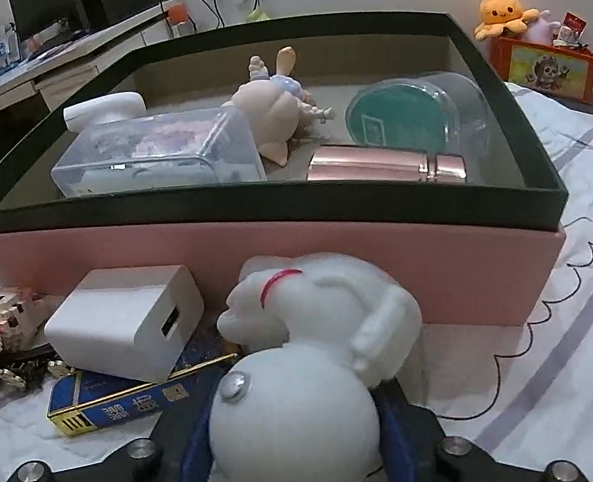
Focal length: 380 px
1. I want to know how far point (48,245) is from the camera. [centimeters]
14.1 centimeters.
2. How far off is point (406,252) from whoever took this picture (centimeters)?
10.7 centimeters.
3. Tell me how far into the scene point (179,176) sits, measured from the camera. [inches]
4.9 inches.
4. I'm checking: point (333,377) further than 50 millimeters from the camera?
Yep.
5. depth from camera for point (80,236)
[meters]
0.131 meters.
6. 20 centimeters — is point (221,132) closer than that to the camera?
Yep.
